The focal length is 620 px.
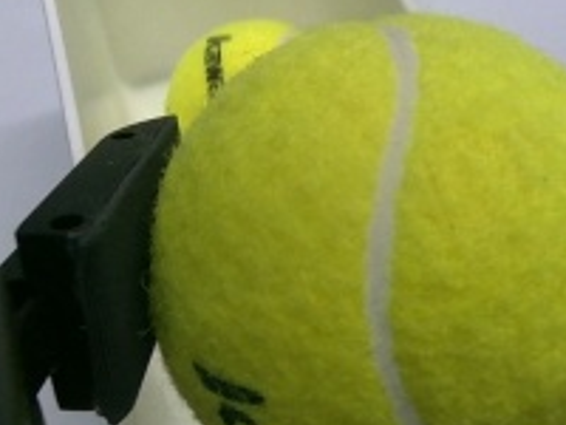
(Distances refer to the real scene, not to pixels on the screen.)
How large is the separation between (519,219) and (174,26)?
0.748 feet

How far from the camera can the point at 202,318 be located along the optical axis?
0.074 metres

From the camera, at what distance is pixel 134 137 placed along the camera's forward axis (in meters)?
0.101

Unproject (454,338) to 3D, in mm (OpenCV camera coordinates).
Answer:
(18, 13, 63)

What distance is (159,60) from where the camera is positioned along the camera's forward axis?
274 millimetres

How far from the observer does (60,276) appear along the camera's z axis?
0.078m

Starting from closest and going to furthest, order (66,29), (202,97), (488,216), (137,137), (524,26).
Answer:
(488,216)
(137,137)
(66,29)
(202,97)
(524,26)

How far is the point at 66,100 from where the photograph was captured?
0.507 ft

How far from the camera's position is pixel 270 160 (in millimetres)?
70

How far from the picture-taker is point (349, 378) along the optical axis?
0.066 metres

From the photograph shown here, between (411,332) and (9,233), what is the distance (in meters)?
0.225

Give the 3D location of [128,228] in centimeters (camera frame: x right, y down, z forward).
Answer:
(-2.0, 0.2, 8.6)

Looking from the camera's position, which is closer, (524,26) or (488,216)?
(488,216)

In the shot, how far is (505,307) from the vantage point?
62mm

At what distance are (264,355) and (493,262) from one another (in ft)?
0.090

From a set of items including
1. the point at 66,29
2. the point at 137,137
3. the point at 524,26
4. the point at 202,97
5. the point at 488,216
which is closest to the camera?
the point at 488,216

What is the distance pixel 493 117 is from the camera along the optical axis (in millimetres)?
66

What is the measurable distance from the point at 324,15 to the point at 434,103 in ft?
0.645

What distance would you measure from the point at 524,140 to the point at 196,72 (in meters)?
0.154

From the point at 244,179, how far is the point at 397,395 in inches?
1.15

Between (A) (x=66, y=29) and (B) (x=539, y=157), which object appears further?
(A) (x=66, y=29)

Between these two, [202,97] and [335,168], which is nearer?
[335,168]

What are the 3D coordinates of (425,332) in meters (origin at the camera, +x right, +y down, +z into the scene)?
(0.015, 0.013, 0.063)
